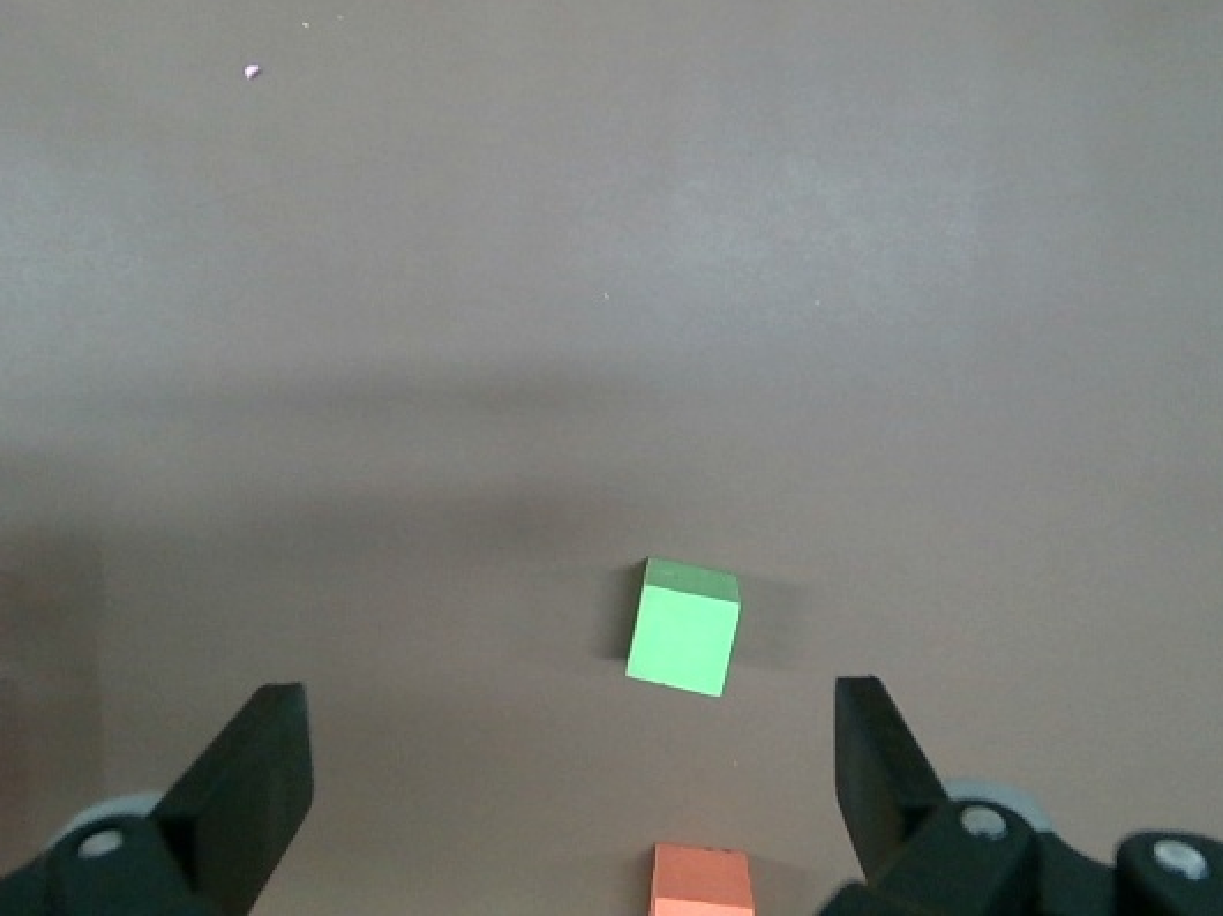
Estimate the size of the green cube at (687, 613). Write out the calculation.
Real span ≈ 7.5 cm
Opposite edges: (673, 687), (697, 567)
Span in pixels = √((697 − 673)² + (687 − 567)²) = 122 px
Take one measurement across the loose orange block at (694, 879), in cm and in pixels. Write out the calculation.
Real span ≈ 6.6 cm
Opposite edges: (651, 879), (751, 879)
Span in pixels = 751 − 651 = 100 px
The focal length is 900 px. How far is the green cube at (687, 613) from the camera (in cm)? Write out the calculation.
Distance from the camera = focal length × real span / span in pixels = 900 × 7.5 / 122 = 55.3 cm
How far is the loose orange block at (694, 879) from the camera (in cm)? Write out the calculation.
Distance from the camera = focal length × real span / span in pixels = 900 × 6.6 / 100 = 59.4 cm
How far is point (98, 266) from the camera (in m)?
0.584
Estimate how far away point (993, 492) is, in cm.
58.8
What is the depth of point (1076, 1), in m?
0.562
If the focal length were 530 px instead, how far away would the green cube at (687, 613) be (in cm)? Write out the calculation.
Distance from the camera = focal length × real span / span in pixels = 530 × 7.5 / 122 = 32.6 cm
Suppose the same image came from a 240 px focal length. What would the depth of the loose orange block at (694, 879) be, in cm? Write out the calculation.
Distance from the camera = focal length × real span / span in pixels = 240 × 6.6 / 100 = 15.8 cm
